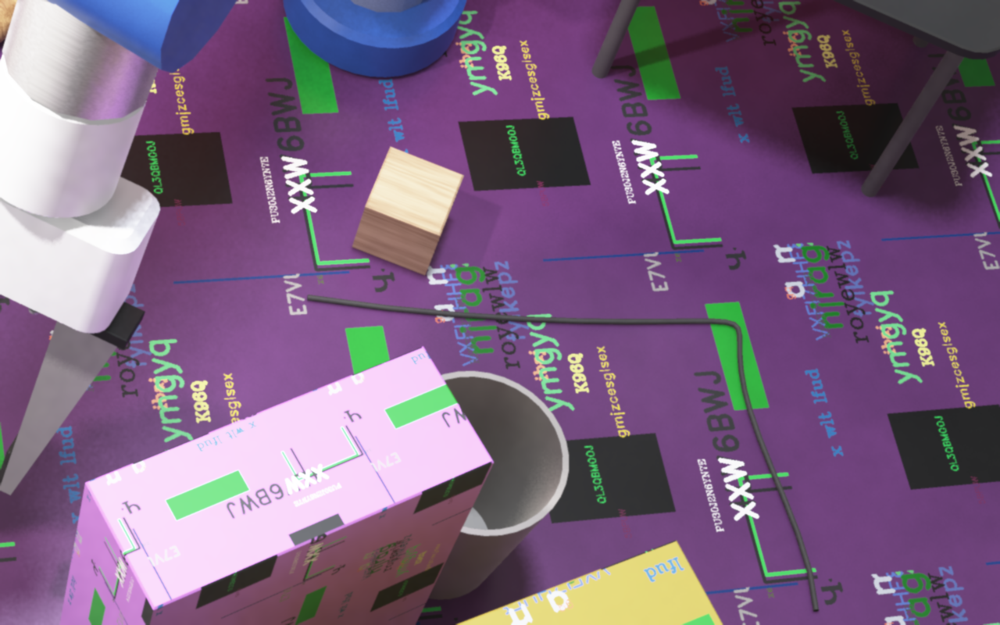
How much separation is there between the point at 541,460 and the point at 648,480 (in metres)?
0.115

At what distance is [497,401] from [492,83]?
0.267 meters

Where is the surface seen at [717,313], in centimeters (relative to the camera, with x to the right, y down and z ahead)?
(11.8, 0.1, 133.1)

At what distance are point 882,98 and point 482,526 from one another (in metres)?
0.389

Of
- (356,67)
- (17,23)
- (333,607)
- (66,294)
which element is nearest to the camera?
(17,23)

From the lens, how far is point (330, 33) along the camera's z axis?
4.378ft

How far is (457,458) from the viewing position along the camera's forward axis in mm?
1004

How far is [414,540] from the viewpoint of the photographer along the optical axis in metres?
1.039

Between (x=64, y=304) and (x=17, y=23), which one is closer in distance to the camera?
(x=17, y=23)

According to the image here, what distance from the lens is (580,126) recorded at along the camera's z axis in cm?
137.5

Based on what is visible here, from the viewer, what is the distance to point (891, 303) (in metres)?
1.361

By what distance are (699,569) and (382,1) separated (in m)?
0.353

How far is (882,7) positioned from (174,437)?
1.388ft

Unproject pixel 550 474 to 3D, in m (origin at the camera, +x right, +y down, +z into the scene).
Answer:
(0.024, 0.077, 1.158)

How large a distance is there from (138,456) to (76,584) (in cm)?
18.7

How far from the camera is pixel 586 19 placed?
141.6cm

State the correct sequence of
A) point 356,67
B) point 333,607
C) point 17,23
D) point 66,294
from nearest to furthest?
1. point 17,23
2. point 66,294
3. point 333,607
4. point 356,67

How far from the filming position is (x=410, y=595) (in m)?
1.104

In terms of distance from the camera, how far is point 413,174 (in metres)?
1.282

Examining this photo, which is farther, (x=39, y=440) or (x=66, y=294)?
(x=39, y=440)

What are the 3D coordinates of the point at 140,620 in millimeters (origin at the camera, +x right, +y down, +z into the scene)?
(-141, 121, 962)

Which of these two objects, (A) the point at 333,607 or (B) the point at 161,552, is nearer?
(B) the point at 161,552

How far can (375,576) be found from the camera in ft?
3.452
